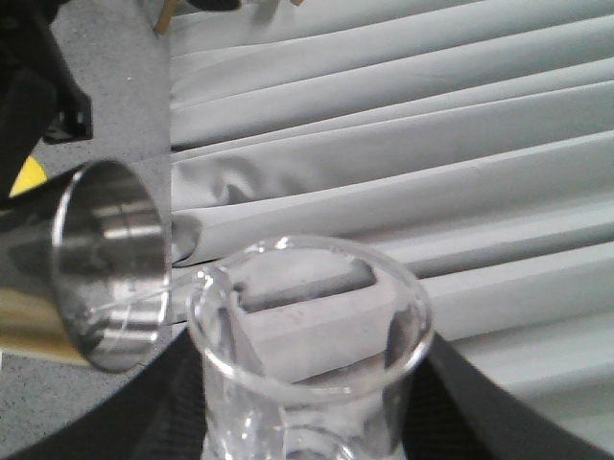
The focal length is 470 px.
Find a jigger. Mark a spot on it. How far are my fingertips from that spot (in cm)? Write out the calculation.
Where the fingertips would meet: pixel (313, 347), depth ≈ 11.7 cm
Jigger: pixel (83, 241), depth ≈ 10.3 cm
Forward = object depth − fingertip depth = 10.3 − 11.7 = -1.4 cm
Right of the fingertips ≈ -5.0 cm
Down from the fingertips ≈ -2.7 cm
Distance = √(forward² + right² + down²) = √((-1.4)² + (-5.0)² + (-2.7)²) = 5.9 cm
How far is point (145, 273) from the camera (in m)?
0.12
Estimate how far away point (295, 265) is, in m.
0.11
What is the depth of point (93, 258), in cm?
10.6
